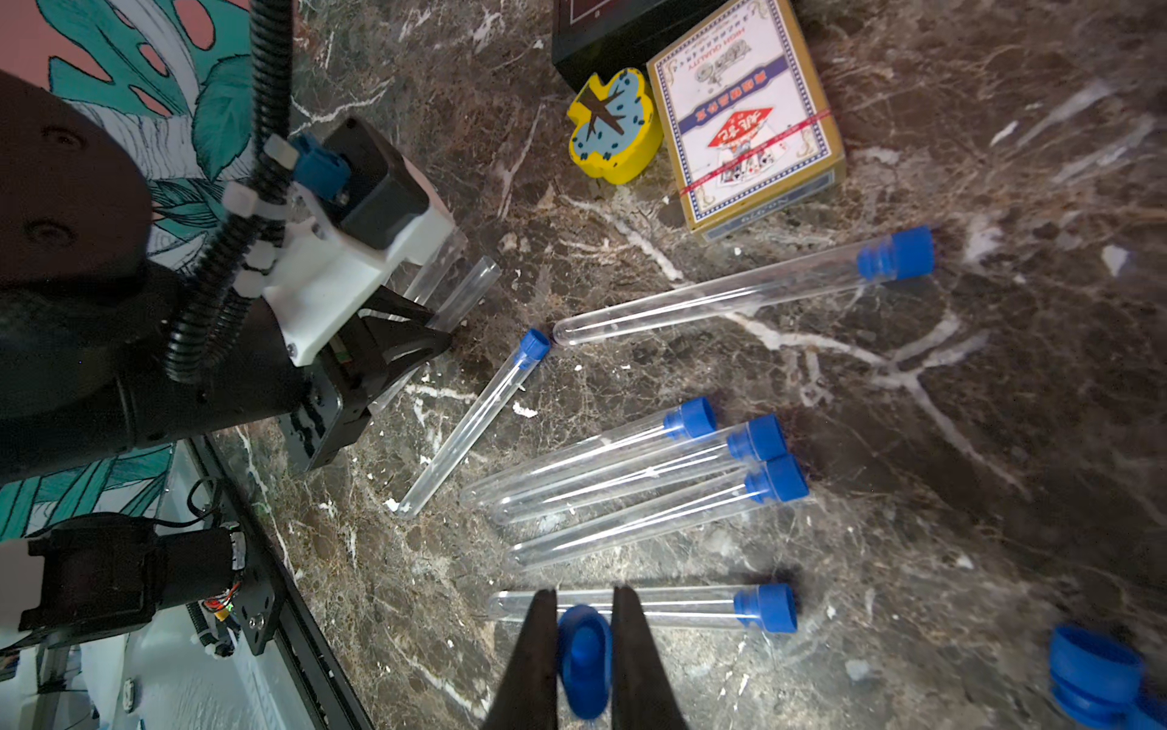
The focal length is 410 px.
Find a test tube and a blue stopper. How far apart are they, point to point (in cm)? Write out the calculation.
Test tube: at (893, 257), depth ≈ 14.1 cm
Blue stopper: at (763, 604), depth ≈ 15.2 cm
Gap across the image ≈ 12.4 cm
Depth gap = 15.2 - 14.1 = 1.1 cm
Distance = sqrt(gap across the image^2 + depth gap^2) = sqrt(12.4^2 + 1.1^2) = 12.4 cm
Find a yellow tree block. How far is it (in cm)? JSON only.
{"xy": [617, 135], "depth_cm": 20.8}
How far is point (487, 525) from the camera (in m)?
0.251
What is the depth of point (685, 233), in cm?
19.9
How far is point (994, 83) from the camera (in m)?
0.142
